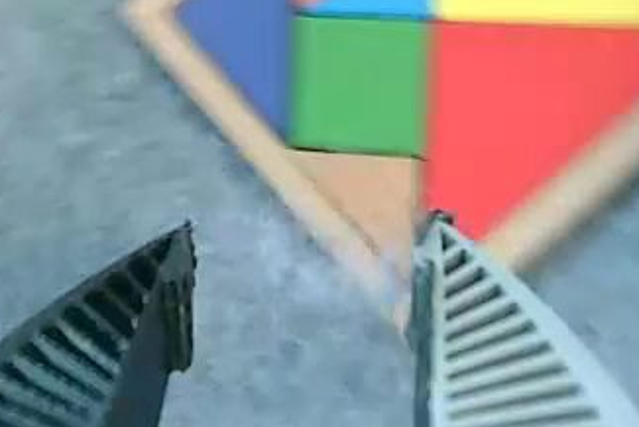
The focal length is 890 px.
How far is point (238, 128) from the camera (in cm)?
24.4
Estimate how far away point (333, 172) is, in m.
0.240
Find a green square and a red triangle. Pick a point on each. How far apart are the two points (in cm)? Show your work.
Green square: at (360, 69), depth ≈ 23.7 cm
Red triangle: at (522, 99), depth ≈ 22.5 cm
Difference across the image ≈ 4.0 cm
Depth difference = 23.7 − 22.5 = 1.2 cm
Straight-line distance = √(difference across the image² + depth difference²) = √(4.0² + 1.2²) = 4.2 cm
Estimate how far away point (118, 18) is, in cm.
26.4
